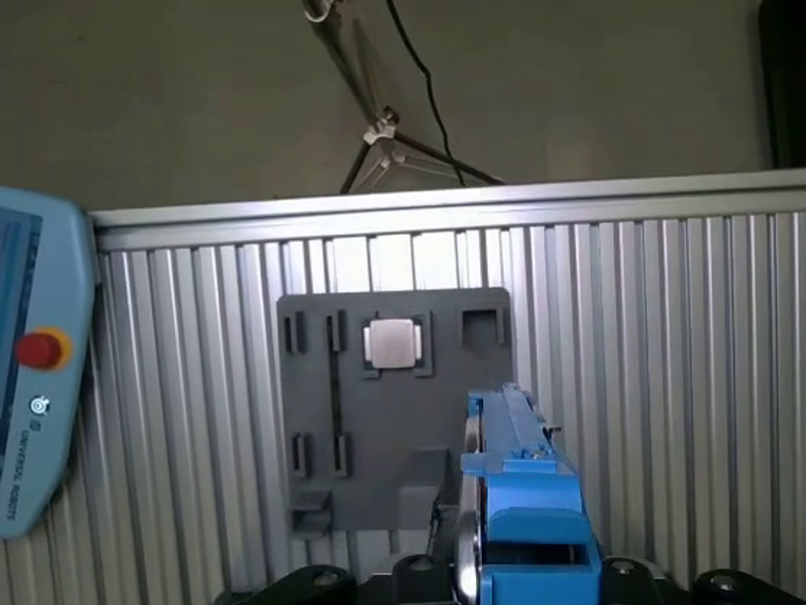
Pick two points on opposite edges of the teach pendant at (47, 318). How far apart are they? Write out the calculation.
Real span ≈ 26.3 cm
Edge pixels: (47, 196), (47, 505)
Span in the image = 505 − 196 = 309 px
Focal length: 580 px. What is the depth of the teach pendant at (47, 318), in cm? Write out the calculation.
Depth = focal length × real span / span in the image = 580 × 26.3 / 309 = 49.4 cm
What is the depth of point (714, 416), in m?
0.525
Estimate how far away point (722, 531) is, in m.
0.532
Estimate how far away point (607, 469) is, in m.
0.527
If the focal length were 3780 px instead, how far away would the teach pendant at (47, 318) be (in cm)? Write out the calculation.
Depth = focal length × real span / span in the image = 3780 × 26.3 / 309 = 321.7 cm
